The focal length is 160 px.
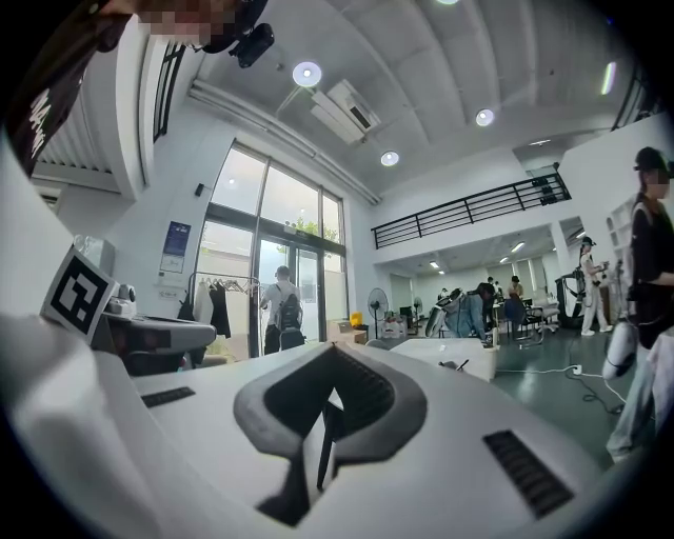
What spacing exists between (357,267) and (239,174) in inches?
138.92

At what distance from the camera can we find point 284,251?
3.06 m

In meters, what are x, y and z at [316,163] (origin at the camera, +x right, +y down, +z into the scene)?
(-0.580, -2.628, 3.672)

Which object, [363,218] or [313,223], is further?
[363,218]

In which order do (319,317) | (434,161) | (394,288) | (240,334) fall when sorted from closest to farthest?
(240,334), (319,317), (434,161), (394,288)

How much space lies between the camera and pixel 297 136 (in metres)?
2.83

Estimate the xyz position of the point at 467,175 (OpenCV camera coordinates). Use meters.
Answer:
(3.537, -2.483, 3.307)

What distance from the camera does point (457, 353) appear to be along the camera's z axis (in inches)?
30.02

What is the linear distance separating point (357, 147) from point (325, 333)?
5264 millimetres

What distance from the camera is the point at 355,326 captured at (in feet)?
12.16

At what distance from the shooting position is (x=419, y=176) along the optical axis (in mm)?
4297

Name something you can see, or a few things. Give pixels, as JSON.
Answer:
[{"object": "blue notice", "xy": [176, 246]}]

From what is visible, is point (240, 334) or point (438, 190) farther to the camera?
point (438, 190)

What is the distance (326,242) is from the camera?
3.93 metres

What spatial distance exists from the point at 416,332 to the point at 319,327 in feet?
11.90

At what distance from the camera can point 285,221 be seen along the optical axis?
123.44 inches

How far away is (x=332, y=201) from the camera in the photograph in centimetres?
461.8

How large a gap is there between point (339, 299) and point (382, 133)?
4.88 m
